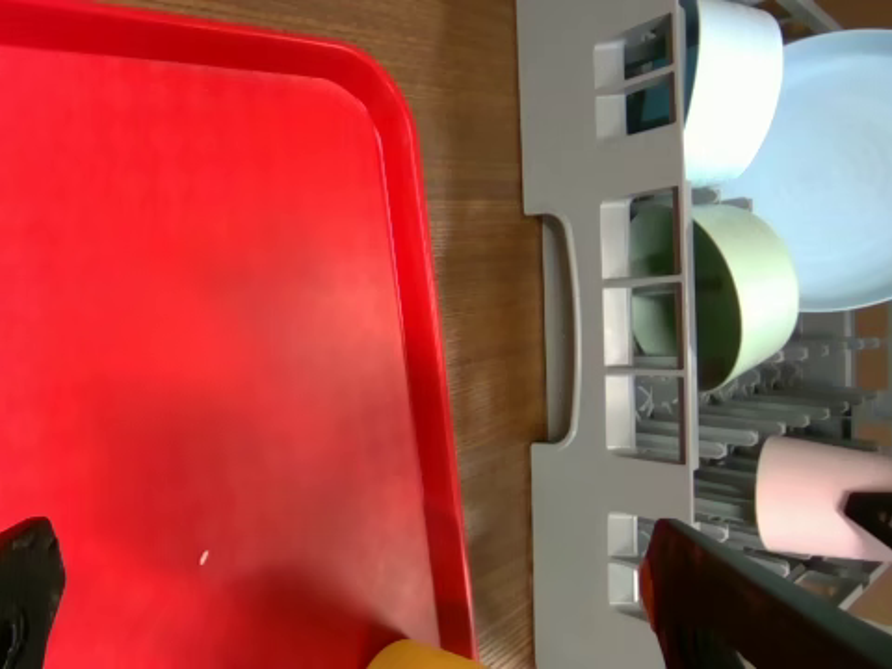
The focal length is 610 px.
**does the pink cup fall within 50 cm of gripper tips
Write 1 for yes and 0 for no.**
1

